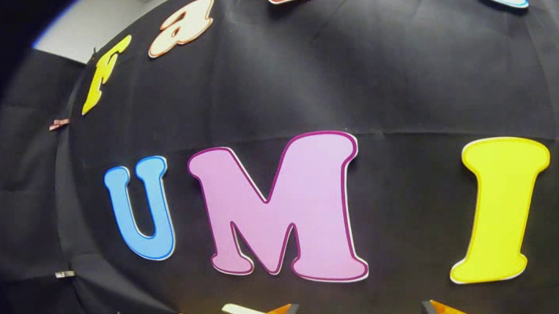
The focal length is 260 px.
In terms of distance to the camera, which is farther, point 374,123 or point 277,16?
point 277,16

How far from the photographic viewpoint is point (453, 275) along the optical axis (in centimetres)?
31.3

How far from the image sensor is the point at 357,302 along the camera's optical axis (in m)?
0.399

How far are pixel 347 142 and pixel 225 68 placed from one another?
31.9 centimetres

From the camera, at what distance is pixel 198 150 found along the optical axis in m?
0.523

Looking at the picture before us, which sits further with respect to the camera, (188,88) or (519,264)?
(188,88)

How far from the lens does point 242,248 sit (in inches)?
19.36

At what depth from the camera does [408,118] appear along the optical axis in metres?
0.349

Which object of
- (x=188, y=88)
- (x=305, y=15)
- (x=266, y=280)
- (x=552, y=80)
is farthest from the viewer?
(x=188, y=88)

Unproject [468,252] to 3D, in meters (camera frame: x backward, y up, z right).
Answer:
(-0.302, -0.173, 0.304)

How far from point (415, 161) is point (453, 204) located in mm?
99

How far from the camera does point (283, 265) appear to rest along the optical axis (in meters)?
0.456

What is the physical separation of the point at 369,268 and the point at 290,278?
166 millimetres

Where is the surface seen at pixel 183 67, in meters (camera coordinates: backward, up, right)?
(-0.556, 0.255, -0.254)

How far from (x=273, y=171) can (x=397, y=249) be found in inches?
10.41

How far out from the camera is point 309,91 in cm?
42.3

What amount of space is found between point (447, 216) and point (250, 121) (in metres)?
0.391

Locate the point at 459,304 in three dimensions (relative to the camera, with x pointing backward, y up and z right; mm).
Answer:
(-308, -316, 326)

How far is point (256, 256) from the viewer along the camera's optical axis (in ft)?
1.568

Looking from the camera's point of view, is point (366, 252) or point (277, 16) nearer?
point (366, 252)

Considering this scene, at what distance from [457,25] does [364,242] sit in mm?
481

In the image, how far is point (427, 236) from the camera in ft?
1.104

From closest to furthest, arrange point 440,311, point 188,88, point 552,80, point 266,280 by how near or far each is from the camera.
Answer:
1. point 440,311
2. point 552,80
3. point 266,280
4. point 188,88
